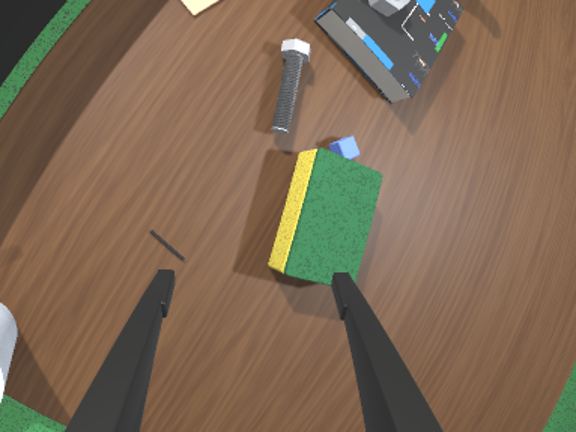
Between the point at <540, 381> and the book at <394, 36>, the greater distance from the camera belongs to the point at <540, 381>.
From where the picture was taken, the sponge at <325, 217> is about 32.4 cm away.
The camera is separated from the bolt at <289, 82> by 32.6 cm.
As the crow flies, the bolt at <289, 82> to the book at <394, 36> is 13.0 cm.
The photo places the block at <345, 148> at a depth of 35.3 cm.
